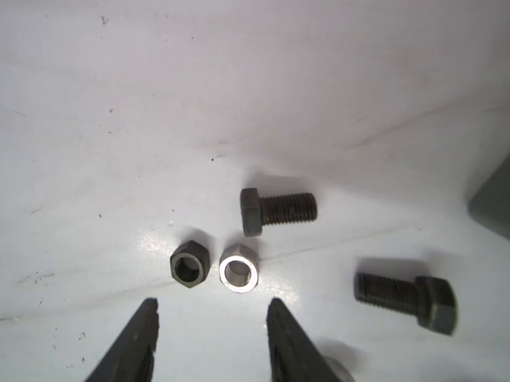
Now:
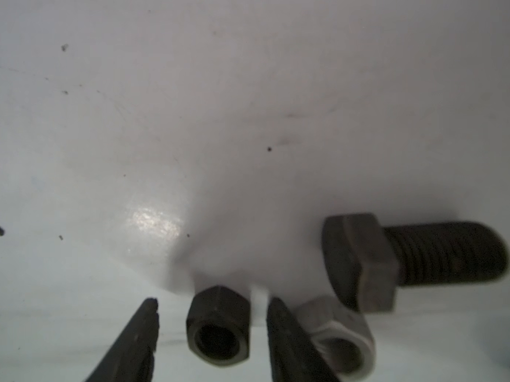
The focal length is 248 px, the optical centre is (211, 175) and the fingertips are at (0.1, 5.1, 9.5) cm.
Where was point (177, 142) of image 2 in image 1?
[167, 157]
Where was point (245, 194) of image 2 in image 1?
[202, 184]
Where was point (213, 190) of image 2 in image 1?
[185, 183]
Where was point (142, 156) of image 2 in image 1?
[149, 166]
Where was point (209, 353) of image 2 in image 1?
[182, 278]
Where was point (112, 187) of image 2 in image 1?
[132, 184]
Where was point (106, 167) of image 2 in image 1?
[129, 173]
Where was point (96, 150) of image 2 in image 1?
[124, 163]
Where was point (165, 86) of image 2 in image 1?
[161, 129]
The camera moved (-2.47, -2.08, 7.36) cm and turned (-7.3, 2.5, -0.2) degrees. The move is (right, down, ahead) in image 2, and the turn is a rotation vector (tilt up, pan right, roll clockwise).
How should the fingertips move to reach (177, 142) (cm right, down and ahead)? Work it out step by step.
In image 1: (167, 157)
Lens distortion: small
Without the rotation = (167, 157) rotated by (7.3, -2.5, 0.2) degrees = (155, 124)
Disparity in x = 155 - 177 = -22 px
Pixels from centre = 155 - 211 = -56 px
Depth = (focal length * move right - pixels from centre * move ahead) / disparity = (248 * (-2.47) - (-56) * 7.36) / (-22) = (-612.56 - (-412.16)) / (-22) = -200.4 / (-22) = 9.1 cm
Right of the camera = (x - centre x) * depth / focal length = (177 - 211) * 9.1 / 248 = -1.2 cm
Down from the camera = (y - centre y) * depth / focal length = (142 - 175) * 9.1 / 248 = -1.2 cm
Offset = (right, down, depth) - fingertips = (-1.2, -1.2, 9.1) - (0.1, 5.1, 9.5) = (-1.3, -6.3, -0.4) cm
Between the fingers? no
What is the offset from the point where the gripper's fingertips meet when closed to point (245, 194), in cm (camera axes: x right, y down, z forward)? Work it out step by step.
In image 1: (202, 184)
Lens distortion: small
Without the rotation = (202, 184) rotated by (7.3, -2.5, 0.2) degrees = (191, 152)
Disparity in x = 191 - 245 = -54 px
Pixels from centre = 191 - 211 = -20 px
Depth = (focal length * move right - pixels from centre * move ahead) / disparity = (248 * (-2.47) - (-20) * 7.36) / (-54) = (-612.56 - (-147.2)) / (-54) = -465.36 / (-54) = 8.6 cm
Right of the camera = (x - centre x) * depth / focal length = (245 - 211) * 8.6 / 248 = 1.2 cm
Down from the camera = (y - centre y) * depth / focal length = (194 - 175) * 8.6 / 248 = 0.7 cm
Offset = (right, down, depth) - fingertips = (1.2, 0.7, 8.6) - (0.1, 5.1, 9.5) = (1.1, -4.4, -0.9) cm
Between the fingers? no
